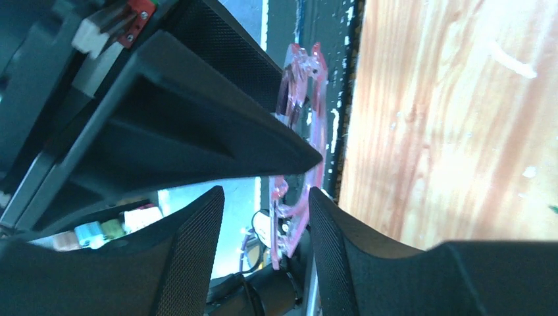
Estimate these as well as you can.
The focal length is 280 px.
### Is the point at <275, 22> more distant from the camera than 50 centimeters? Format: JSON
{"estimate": false}

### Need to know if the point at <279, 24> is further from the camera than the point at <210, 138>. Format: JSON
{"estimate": true}

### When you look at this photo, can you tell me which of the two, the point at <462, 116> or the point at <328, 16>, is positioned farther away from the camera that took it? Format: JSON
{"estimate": "point at <328, 16>"}

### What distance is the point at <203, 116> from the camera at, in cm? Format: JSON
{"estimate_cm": 9.5}

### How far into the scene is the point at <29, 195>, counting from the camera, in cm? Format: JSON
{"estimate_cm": 10.0}

